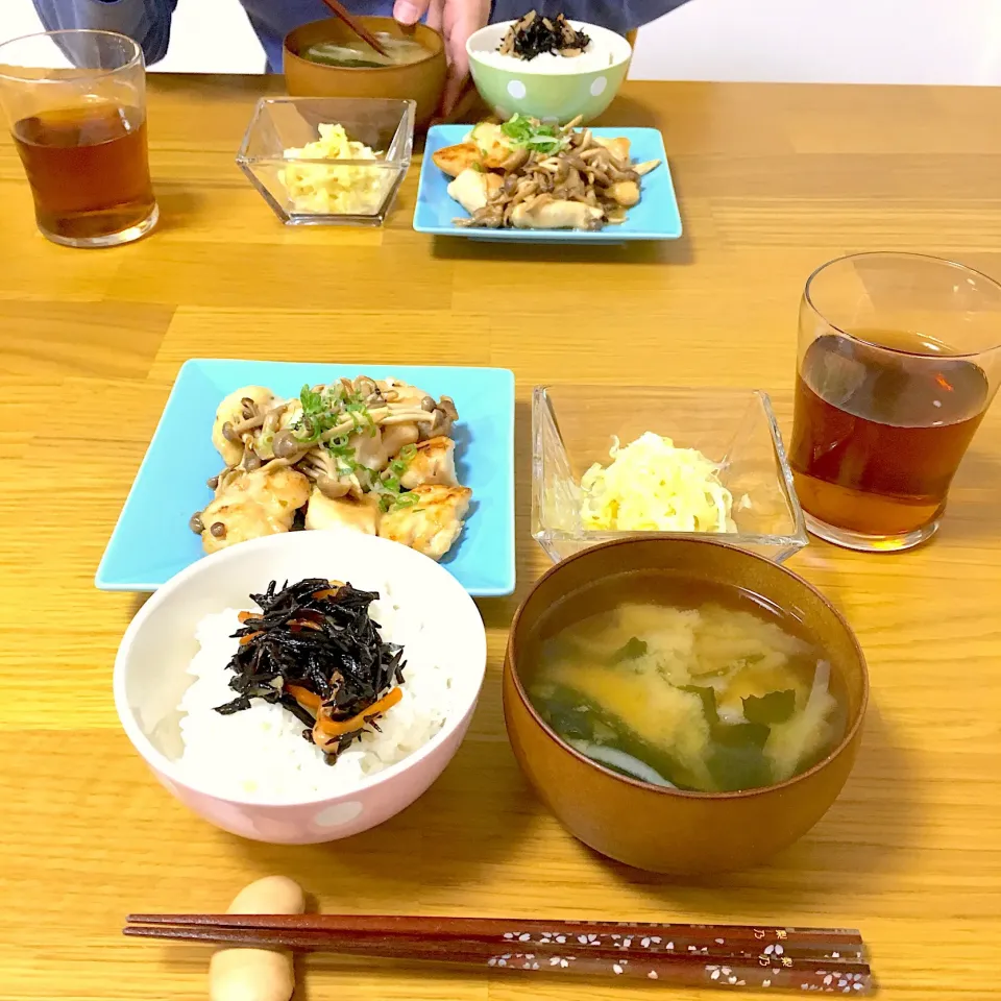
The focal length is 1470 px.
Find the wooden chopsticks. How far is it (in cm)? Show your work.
Pixel: (552, 946)
Edges: (129, 925), (864, 961)
Span in pixels = √((864 - 129)² + (961 - 925)²) = 736 px
Actual span ≈ 22.4 cm
Depth = focal length × actual span / span in pixels = 1470 × 22.4 / 736 = 44.7 cm
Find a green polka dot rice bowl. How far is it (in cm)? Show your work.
Pixel: (550, 75)
Edges: (472, 75), (625, 75)
Span in pixels = 625 - 472 = 153 px
Actual span ≈ 9.2 cm
Depth = focal length × actual span / span in pixels = 1470 × 9.2 / 153 = 88.4 cm
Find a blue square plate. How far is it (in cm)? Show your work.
Pixel: (195, 462)
Edges: (132, 484), (511, 453)
Span in pixels = √((511 - 132)² + (484 - 453)²) = 380 px
Actual span ≈ 15.6 cm
Depth = focal length × actual span / span in pixels = 1470 × 15.6 / 380 = 60.3 cm
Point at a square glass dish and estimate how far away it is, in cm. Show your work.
Pixel: (688, 426)
Edges: (534, 445), (790, 472)
Span in pixels = √((790 - 534)² + (472 - 445)²) = 257 px
Actual span ≈ 10.6 cm
Depth = focal length × actual span / span in pixels = 1470 × 10.6 / 257 = 60.6 cm
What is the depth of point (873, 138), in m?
0.943
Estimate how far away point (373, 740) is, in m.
0.476
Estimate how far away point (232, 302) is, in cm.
74.8
